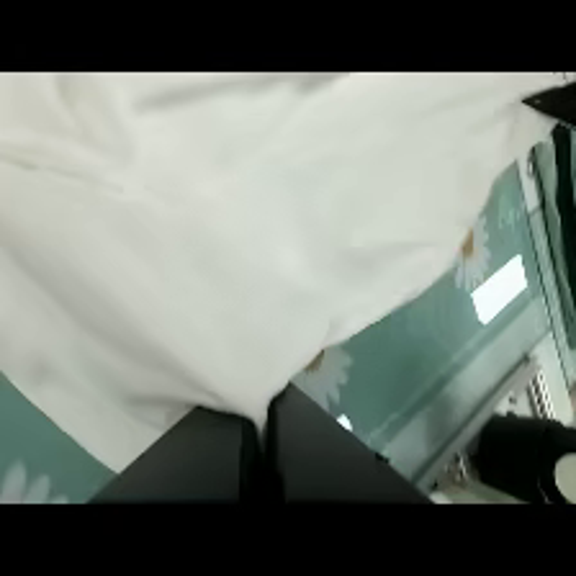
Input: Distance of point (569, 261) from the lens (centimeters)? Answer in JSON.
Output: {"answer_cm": 95.1}
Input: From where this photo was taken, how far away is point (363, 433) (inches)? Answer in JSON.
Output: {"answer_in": 24.0}
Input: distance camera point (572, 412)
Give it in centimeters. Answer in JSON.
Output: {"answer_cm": 96.0}
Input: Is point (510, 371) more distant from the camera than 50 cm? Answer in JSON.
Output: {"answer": true}
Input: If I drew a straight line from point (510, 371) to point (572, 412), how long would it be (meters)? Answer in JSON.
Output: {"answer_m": 0.216}
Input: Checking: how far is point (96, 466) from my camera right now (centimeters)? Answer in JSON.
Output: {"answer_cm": 41.8}
